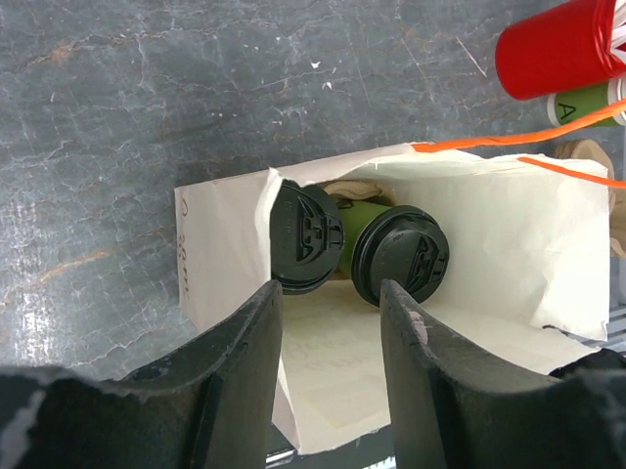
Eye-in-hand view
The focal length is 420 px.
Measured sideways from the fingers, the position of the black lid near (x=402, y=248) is 2.3 inches right.
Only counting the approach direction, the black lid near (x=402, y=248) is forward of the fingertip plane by 5.1 inches.
